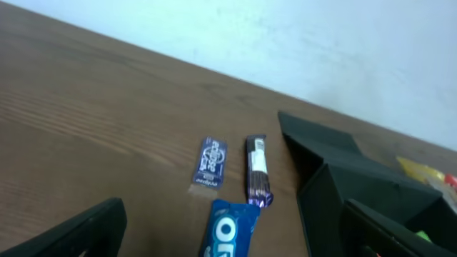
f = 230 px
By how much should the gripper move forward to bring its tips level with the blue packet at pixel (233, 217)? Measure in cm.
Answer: 11 centimeters.
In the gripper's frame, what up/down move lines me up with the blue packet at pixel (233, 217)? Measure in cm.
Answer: Down: 12 centimeters.
